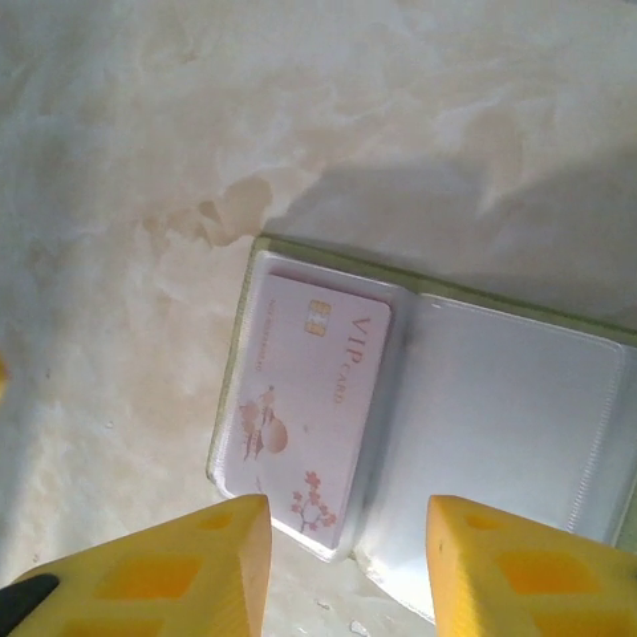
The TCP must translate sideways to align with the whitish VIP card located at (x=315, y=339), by 1.1 centimeters left.
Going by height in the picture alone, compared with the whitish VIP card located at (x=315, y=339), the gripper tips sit lower.
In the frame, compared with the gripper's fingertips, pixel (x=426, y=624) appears lower.
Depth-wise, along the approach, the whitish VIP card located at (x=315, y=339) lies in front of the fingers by 9.6 centimeters.
